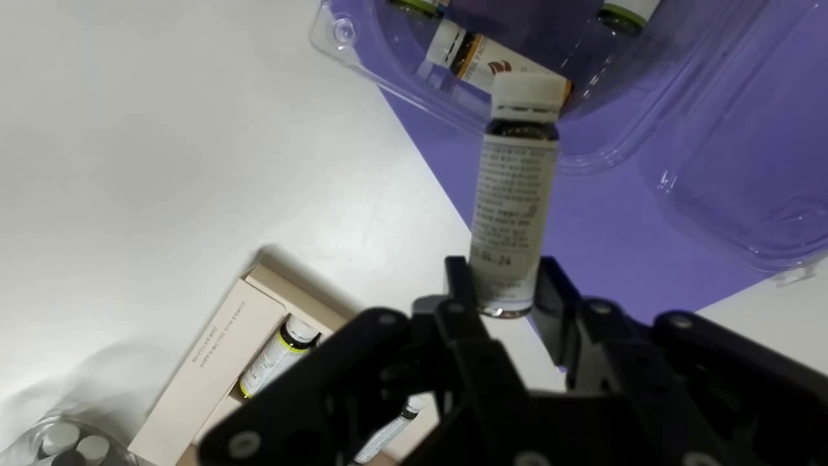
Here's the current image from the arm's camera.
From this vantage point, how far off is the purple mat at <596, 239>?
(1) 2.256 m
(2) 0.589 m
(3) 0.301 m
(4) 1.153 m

3

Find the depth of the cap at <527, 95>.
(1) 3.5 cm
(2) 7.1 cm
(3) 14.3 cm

3

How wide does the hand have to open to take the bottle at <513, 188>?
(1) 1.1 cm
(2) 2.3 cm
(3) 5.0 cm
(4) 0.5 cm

2

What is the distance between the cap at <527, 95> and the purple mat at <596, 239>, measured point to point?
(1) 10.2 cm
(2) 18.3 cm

2

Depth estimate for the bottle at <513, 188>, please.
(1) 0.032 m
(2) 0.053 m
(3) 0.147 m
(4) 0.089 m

3

